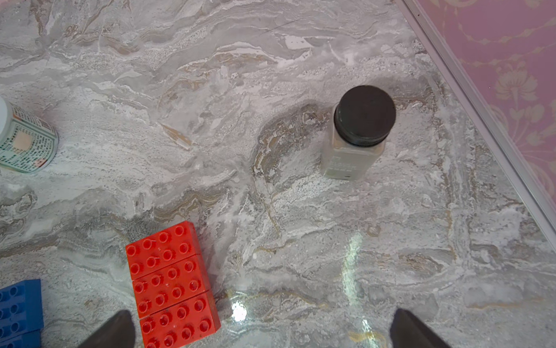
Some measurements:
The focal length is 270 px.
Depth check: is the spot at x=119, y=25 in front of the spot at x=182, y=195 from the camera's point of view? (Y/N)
N

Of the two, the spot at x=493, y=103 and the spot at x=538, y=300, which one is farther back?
Comparing how far the spot at x=493, y=103 and the spot at x=538, y=300 are from the camera, the farther is the spot at x=493, y=103.

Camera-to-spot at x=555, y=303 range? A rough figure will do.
The z-distance from the camera to the spot at x=555, y=303 is 26 centimeters.

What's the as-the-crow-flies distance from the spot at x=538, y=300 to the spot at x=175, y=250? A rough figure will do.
From the spot at x=538, y=300 to the spot at x=175, y=250 it is 34 centimeters.

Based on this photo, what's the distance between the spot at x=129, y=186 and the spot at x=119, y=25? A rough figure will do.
A straight line from the spot at x=129, y=186 to the spot at x=119, y=25 would be 23 centimeters long.

